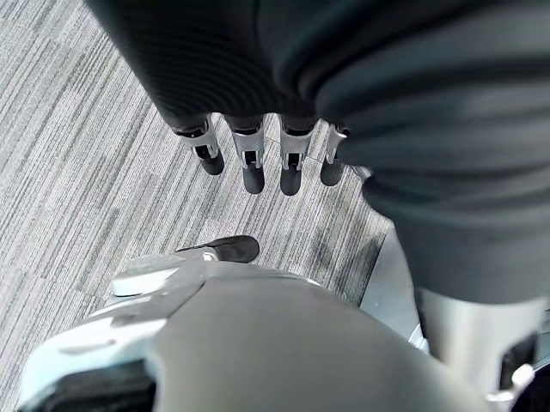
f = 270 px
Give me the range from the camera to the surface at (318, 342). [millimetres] roughly 88 millimetres
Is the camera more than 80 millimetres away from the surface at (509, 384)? yes
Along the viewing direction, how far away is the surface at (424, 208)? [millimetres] roughly 62 millimetres
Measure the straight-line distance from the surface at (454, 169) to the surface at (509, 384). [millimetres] roughly 143 millimetres
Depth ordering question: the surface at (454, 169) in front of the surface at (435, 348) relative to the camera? yes
